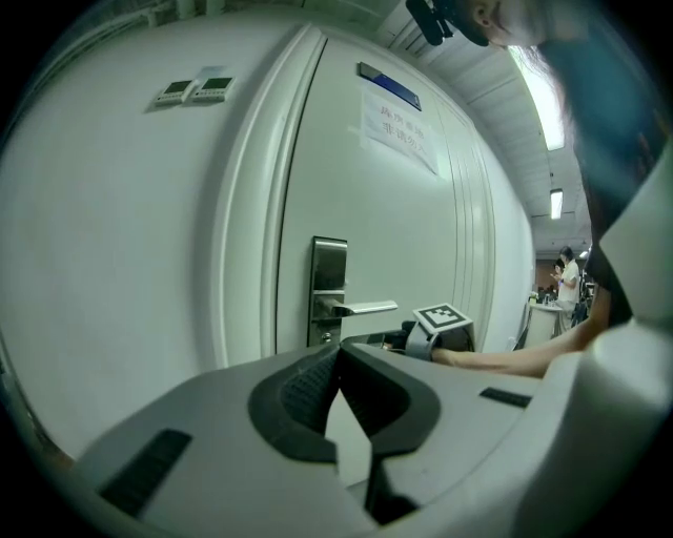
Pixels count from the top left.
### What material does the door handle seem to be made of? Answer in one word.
Metal

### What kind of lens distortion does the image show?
Fisheye distortion

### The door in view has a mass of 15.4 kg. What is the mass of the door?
15.4 kg

### Which is farther from the spot the photo was taken from, pixel (309,132) or the paper notice near (398,128)?
The paper notice near (398,128).

### Which has the larger depth value, the lock plate near (328,290) or pixel (415,184)?
Pixel (415,184).

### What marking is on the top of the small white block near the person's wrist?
It has a black and white square marker pattern, like a fiducial tag.

### Estimate, in the real 3D scene, the distance from the paper notice near (398,128) to pixel (286,346). A rough figure will do. Don't use digits.
Sixty-four centimetres.

